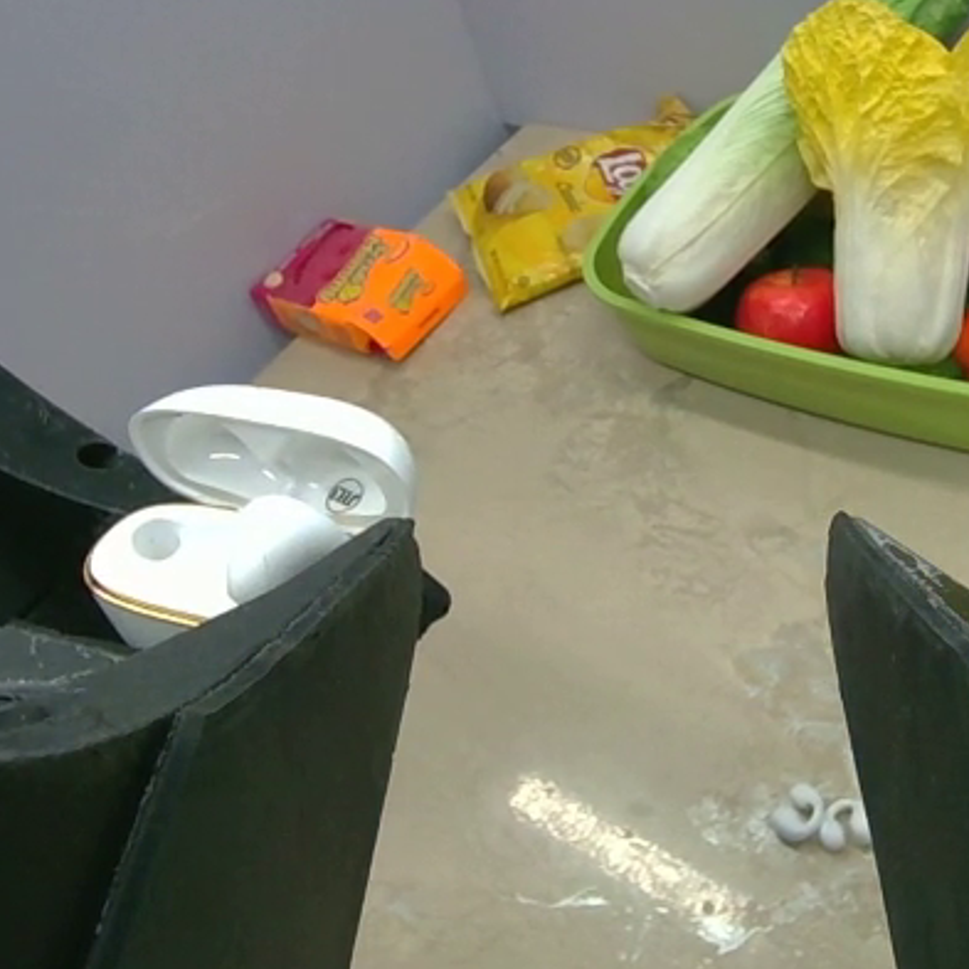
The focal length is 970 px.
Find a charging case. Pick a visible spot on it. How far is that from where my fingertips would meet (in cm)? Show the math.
Where the fingertips would meet: pixel (616, 538), depth ~ 14.9 cm
Charging case: pixel (319, 462), depth ~ 16.1 cm
Forward = object depth - fingertip depth = 16.1 - 14.9 = 1.2 cm
Right of the fingertips ~ -4.9 cm
Down from the fingertips ~ -1.1 cm
Total distance = sqrt(forward**2 + right**2 + down**2) = sqrt(1.2**2 + (-4.9)**2 + (-1.1)**2) = 5.2 cm
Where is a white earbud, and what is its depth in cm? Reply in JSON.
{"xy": [279, 536], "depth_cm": 14.8}
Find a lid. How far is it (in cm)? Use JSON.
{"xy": [225, 445], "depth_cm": 16.4}
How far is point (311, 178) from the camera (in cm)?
84.8
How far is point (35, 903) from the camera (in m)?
0.06
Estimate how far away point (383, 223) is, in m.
0.92
